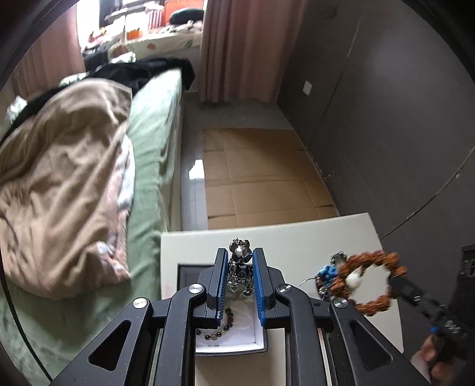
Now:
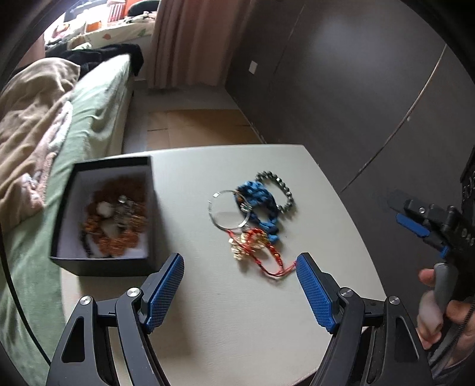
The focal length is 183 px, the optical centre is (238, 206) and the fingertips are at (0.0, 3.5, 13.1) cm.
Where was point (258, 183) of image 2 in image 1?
[333, 267]
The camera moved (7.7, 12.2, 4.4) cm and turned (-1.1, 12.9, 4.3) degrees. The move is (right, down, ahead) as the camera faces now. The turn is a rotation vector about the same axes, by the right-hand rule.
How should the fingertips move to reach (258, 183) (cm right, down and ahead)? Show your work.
Same point in image 1: (333, 267)
Lens distortion: too large to triangulate
Estimated depth ~ 25.6 cm
Right of the camera = (x - centre x) * depth / focal length = (258 - 238) * 25.6 / 183 = 2.8 cm
Down from the camera = (y - centre y) * depth / focal length = (183 - 206) * 25.6 / 183 = -3.2 cm
Offset = (right, down, depth) - fingertips = (2.8, -3.2, 25.6) - (0.0, 3.5, 13.1) = (2.8, -6.7, 12.5) cm
Would closing now pinch that exact spot? no
